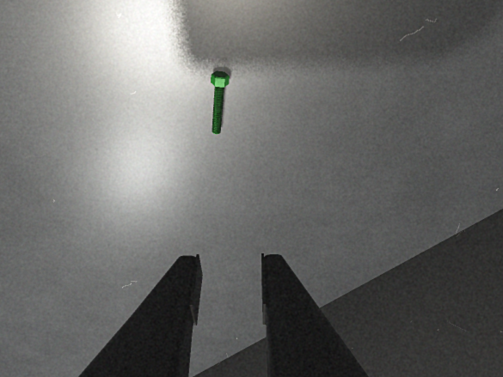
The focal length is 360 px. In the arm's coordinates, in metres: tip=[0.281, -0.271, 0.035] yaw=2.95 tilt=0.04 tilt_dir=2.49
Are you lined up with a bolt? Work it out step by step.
Bolt: pixel (218, 98)
Going straight down, the gripper lands at: (231, 101)
Offset right in the picture ~ -0.007 m
Offset up in the picture ~ 0.006 m
Picture right, in the arm's axes = (cos(yaw), sin(yaw)) = (cos(2.95), sin(2.95)) = (-0.982, 0.190)
Picture up, in the arm's axes = (-sin(yaw), cos(yaw)) = (-0.190, -0.982)
Move = offset right * picture right + offset up * picture up = -0.007 * (-0.982, 0.190) + 0.006 * (-0.190, -0.982) = (0.006, -0.007) m
Goal = tip + move = (0.281, -0.271) + (0.006, -0.007) = (0.287, -0.278) m
Distance to move = sqrt(0.006**2 + (-0.007)**2) = 0.009 m
Lined up (within 0.02 m)? 0.009 < 0.02, so yes
